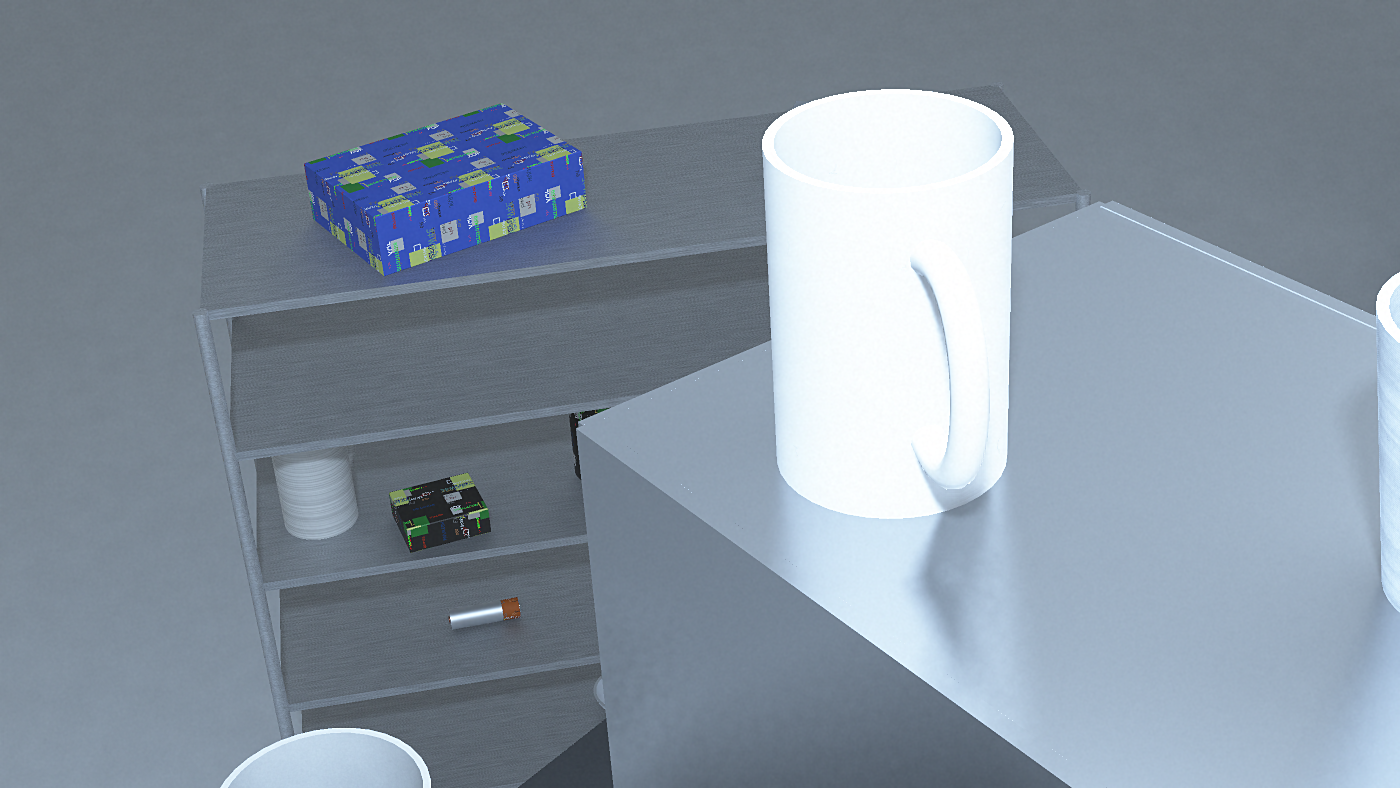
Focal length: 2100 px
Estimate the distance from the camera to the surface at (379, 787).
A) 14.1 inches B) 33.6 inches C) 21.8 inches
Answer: B)
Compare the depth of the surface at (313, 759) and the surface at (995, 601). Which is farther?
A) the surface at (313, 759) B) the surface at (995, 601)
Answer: A)
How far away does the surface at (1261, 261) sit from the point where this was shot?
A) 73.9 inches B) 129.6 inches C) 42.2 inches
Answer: B)
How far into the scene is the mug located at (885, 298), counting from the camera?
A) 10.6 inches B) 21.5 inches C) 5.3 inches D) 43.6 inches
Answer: B)
